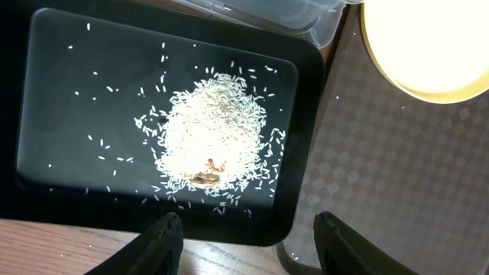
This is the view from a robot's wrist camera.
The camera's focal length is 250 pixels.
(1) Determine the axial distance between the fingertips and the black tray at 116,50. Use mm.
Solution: Looks like 164 millimeters.
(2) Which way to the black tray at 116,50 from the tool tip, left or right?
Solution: Left, no doubt.
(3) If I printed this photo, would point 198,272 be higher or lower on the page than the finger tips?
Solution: Point 198,272 is lower in the photo.
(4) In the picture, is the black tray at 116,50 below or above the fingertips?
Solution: In the picture, the black tray at 116,50 is above the fingertips.
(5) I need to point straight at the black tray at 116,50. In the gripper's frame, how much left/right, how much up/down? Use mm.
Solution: You'd move 118 millimeters to the left and 45 millimeters up.
